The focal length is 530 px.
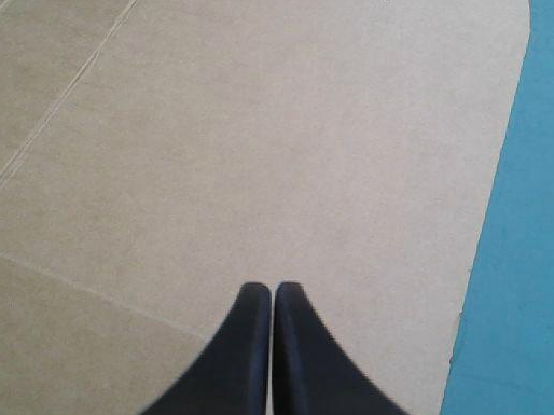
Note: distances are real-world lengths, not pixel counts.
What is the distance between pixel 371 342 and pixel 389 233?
0.204 ft

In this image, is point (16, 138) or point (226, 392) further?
point (16, 138)

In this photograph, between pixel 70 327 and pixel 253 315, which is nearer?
pixel 253 315

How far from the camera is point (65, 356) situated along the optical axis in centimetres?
27.7

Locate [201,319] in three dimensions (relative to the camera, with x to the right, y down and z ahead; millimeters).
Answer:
(-40, 59, 284)

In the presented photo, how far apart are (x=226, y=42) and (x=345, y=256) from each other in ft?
0.588

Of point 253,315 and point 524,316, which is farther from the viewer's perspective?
point 524,316

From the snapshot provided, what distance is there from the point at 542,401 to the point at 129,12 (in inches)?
14.12

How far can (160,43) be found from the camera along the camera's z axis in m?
0.375

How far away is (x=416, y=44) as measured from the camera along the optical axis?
1.210ft

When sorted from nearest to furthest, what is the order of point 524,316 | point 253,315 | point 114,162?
point 253,315
point 524,316
point 114,162

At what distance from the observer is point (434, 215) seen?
1.013 feet

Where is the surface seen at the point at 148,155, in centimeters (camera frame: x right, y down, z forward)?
(-8.1, -3.3, 33.2)

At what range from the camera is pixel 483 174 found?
1.052 ft

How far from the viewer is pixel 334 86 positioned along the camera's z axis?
0.354m

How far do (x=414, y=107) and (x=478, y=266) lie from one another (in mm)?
110

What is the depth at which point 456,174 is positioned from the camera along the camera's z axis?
321 millimetres

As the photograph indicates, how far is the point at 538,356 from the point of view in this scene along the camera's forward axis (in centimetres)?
27.3

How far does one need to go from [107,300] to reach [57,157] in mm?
103

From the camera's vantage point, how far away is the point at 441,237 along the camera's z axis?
303mm

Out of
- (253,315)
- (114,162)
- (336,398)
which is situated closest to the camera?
(336,398)

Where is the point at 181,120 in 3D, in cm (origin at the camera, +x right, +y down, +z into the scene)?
(-6.2, -5.7, 34.4)

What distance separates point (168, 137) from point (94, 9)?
0.136m
